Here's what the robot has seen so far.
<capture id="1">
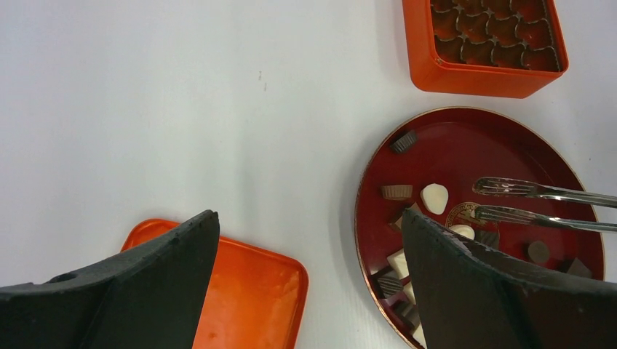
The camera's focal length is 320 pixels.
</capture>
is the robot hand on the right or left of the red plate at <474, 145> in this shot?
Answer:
left
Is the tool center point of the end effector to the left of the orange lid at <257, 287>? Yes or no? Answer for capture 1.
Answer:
no
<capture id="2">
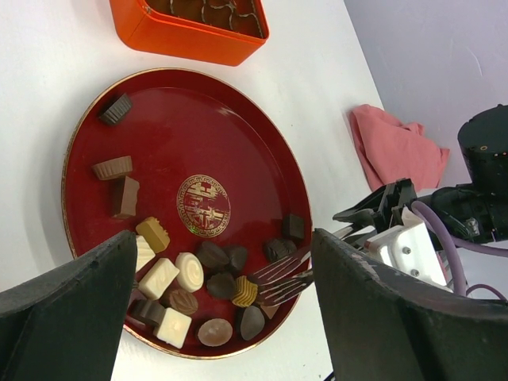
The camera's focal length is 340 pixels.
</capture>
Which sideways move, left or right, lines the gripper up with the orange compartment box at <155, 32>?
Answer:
left
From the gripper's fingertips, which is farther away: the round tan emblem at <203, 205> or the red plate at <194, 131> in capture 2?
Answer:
red plate
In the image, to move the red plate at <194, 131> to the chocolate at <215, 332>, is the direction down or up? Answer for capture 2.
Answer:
down
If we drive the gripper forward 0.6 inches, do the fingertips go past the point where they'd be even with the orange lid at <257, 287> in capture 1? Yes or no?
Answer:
no
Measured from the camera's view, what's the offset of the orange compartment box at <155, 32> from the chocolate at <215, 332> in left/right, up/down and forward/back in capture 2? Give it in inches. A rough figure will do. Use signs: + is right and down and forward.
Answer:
[-3, -12, +1]
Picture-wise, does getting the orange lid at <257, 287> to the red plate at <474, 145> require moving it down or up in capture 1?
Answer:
up
